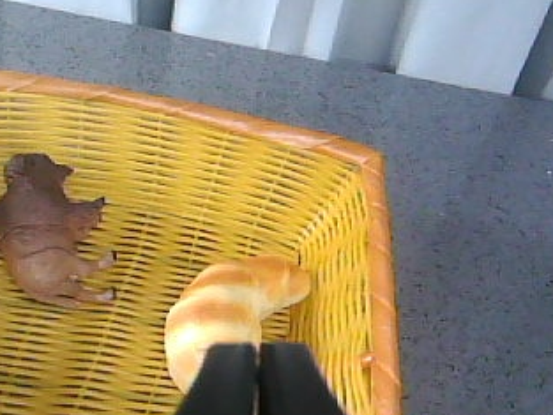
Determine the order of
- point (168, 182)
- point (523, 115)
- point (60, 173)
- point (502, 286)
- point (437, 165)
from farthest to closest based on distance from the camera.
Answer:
point (523, 115)
point (437, 165)
point (502, 286)
point (168, 182)
point (60, 173)

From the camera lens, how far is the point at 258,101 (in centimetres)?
63.9

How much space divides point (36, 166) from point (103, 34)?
210 millimetres

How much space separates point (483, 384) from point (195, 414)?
1.430 ft

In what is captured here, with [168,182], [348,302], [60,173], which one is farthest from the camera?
[168,182]

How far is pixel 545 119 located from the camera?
70.2 centimetres

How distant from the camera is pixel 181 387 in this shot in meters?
0.440

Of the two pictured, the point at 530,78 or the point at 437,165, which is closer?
the point at 437,165

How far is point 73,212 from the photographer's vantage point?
0.478 m

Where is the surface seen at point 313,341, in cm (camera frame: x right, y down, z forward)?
(2.0, 7.1, 46.3)

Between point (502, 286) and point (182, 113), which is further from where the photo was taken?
point (502, 286)

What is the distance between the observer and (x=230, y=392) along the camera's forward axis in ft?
0.315

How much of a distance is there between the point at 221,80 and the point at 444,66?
7.21 inches

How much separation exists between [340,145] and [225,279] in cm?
12.2

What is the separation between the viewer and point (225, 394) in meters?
0.096

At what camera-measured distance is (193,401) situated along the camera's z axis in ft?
0.308

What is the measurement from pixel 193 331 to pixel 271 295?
0.186ft

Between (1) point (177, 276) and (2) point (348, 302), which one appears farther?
(1) point (177, 276)

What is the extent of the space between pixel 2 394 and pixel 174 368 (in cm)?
8.4

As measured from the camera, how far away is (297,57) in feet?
2.260

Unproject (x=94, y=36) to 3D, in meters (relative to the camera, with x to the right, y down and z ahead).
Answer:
(-0.138, -0.130, 0.657)

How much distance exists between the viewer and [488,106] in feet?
2.286

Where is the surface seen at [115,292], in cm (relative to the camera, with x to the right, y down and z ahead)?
(-8.9, 4.7, 48.0)
